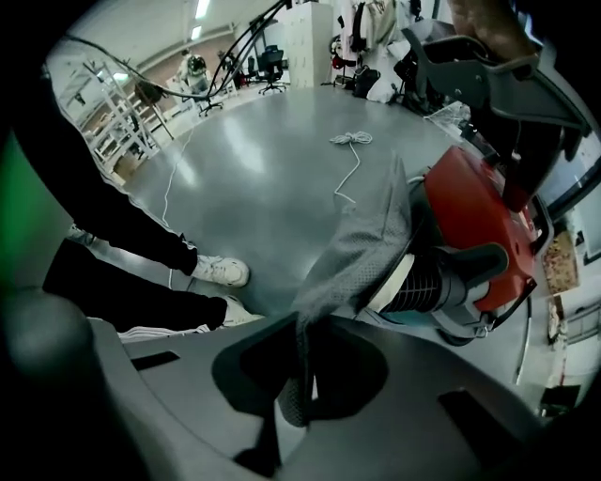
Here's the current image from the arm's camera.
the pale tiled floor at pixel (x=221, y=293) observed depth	Not in frame
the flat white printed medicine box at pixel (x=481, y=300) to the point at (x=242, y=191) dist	No flat white printed medicine box in this image
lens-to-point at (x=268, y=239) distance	63.1 cm
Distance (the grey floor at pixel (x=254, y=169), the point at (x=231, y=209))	28.3 cm
